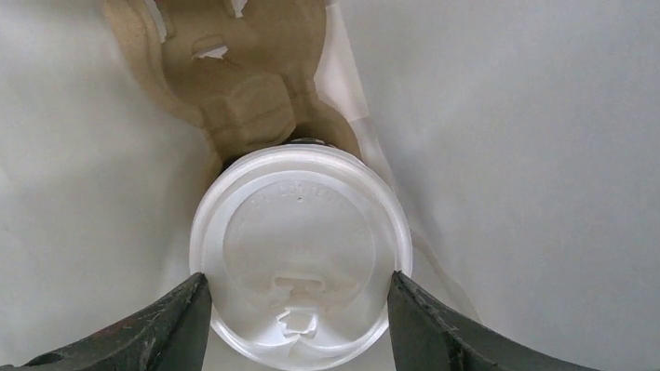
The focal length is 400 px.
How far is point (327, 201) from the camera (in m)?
0.139
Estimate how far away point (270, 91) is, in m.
0.167
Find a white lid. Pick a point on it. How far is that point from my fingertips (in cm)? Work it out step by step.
Where the fingertips would meet: at (301, 281), depth: about 14.9 cm
White lid: at (299, 248), depth: about 14.5 cm
Forward = object depth - fingertip depth = 14.5 - 14.9 = -0.4 cm
Right of the fingertips: about -0.1 cm
Down from the fingertips: about -1.2 cm
Total distance = sqrt(forward^2 + right^2 + down^2) = sqrt((-0.4)^2 + (-0.1)^2 + (-1.2)^2) = 1.3 cm
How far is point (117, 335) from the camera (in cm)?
8.8
